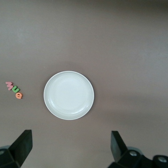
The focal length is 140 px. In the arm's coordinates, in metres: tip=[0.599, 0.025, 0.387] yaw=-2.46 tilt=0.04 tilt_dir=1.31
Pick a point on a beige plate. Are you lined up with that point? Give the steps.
Beige plate: pixel (69, 95)
Where the gripper would land: (81, 86)
Offset right in the image ≈ -0.048 m
Offset up in the image ≈ -0.038 m
Image right, in the arm's axes = (cos(yaw), sin(yaw)) = (cos(-2.46), sin(-2.46)) = (-0.777, -0.630)
Image up, in the arm's axes = (-sin(yaw), cos(yaw)) = (0.630, -0.777)
Move = offset right × image right + offset up × image up = -0.048 × (-0.777, -0.630) + (-0.038) × (0.630, -0.777) = (0.013, 0.060) m
Goal = tip + move = (0.599, 0.025) + (0.013, 0.060) = (0.612, 0.085) m
Length of the move = √(0.013² + 0.060²) = 0.061 m
Lined up (within 0.02 m)? 0.061 ≥ 0.02, so no
